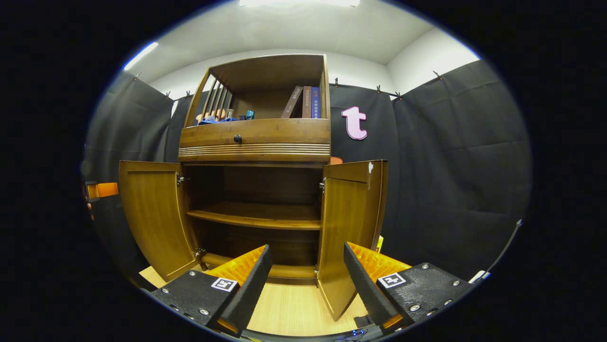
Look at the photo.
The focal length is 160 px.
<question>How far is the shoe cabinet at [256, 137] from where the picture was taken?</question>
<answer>Roughly 46 cm.</answer>
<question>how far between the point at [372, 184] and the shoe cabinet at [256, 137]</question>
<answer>Roughly 40 cm in a straight line.</answer>
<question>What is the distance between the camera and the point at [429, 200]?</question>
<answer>Roughly 84 cm.</answer>
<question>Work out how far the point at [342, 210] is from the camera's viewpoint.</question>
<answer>Maybe 32 cm.</answer>
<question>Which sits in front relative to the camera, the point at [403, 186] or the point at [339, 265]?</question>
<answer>That would be the point at [339, 265].</answer>
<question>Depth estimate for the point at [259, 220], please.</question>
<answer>It's roughly 56 cm from the lens.</answer>
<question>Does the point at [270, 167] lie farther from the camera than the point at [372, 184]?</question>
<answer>yes</answer>
